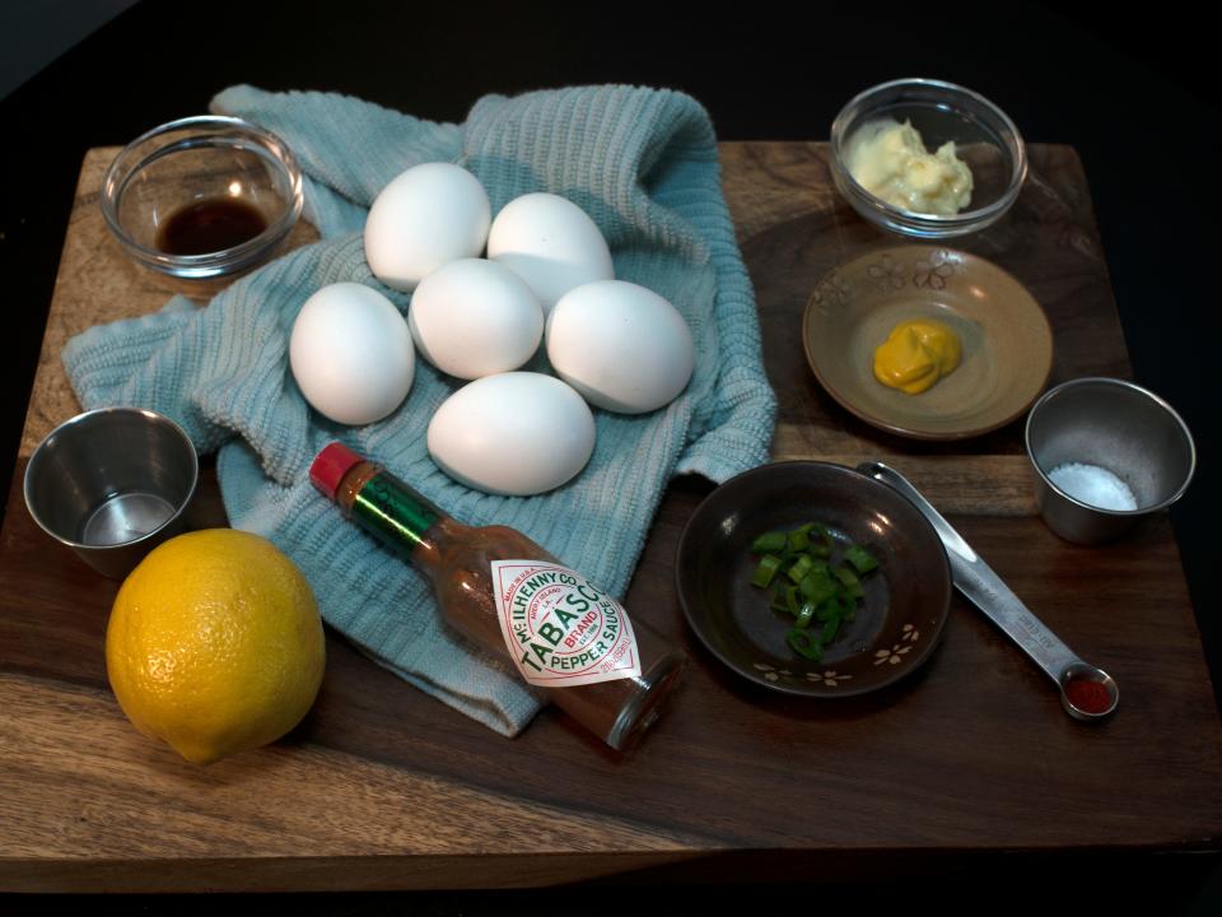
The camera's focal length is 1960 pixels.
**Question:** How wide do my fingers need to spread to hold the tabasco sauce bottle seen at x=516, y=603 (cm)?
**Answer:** 3.6 cm

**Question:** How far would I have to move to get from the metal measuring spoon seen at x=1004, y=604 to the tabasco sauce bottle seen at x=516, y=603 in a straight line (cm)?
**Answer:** 16.3 cm

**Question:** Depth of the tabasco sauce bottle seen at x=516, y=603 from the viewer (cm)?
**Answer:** 61.1 cm

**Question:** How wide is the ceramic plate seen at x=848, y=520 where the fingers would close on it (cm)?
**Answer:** 9.1 cm

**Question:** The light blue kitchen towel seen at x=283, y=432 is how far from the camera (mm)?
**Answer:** 659 mm

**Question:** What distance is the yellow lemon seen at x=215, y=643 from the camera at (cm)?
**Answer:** 58.2 cm

